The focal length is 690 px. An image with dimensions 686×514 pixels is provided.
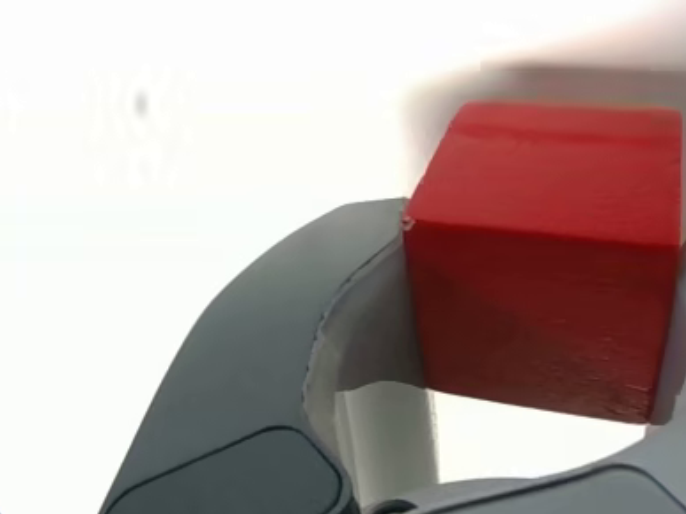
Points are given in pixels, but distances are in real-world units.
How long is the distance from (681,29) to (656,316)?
0.06 metres

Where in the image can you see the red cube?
[548,250]

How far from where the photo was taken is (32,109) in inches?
8.40

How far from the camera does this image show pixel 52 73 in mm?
201

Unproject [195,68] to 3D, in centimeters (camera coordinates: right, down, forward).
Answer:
(-3.7, -4.7, 18.0)

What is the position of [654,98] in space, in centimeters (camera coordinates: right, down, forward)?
(6.4, -3.3, 13.7)

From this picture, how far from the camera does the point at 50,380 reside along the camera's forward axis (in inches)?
12.69

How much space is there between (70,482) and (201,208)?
254 mm

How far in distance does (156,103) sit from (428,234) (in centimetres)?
11.6

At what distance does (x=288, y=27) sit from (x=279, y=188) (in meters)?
0.05

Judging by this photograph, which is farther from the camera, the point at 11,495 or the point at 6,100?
the point at 11,495

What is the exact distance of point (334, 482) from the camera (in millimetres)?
69

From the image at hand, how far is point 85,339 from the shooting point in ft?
0.94

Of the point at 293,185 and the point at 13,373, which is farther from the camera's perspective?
the point at 13,373

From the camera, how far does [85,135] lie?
0.21 m

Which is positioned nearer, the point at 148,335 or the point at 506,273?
the point at 506,273

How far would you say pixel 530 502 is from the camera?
0.194 ft

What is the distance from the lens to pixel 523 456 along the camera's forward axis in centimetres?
22.7
